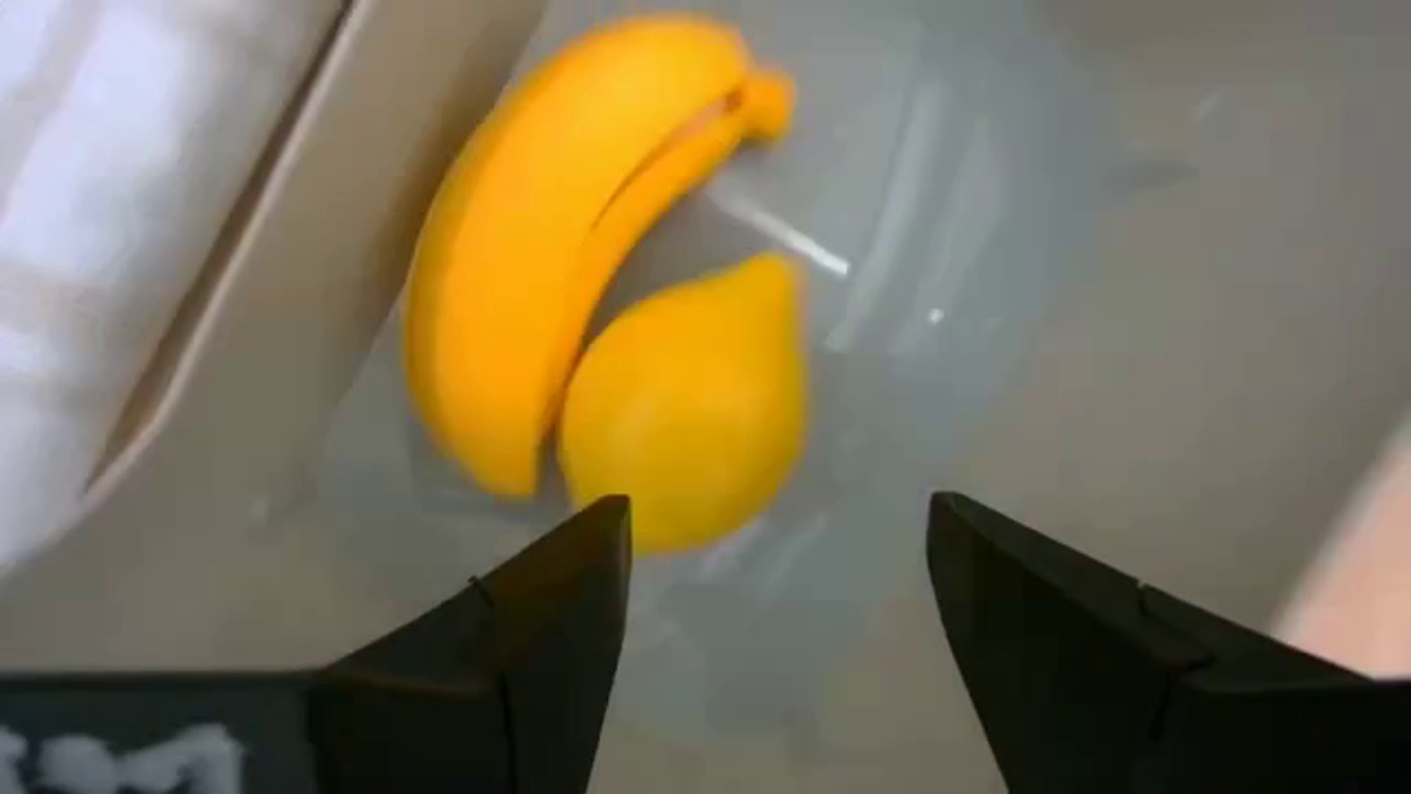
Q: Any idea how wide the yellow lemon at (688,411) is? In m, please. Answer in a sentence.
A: Side to side, the width of the yellow lemon at (688,411) is about 0.042m.
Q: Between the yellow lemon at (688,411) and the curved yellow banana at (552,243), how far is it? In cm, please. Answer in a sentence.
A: The actual distance between the curved yellow banana at (552,243) and the yellow lemon at (688,411) is close to 3.4cm.
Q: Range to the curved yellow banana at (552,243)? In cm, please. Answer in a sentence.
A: From where the picture was taken, the curved yellow banana at (552,243) is about 11.3cm away.
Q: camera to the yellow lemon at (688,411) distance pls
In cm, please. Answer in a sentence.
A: The yellow lemon at (688,411) lies at roughly 11.5cm from the camera.
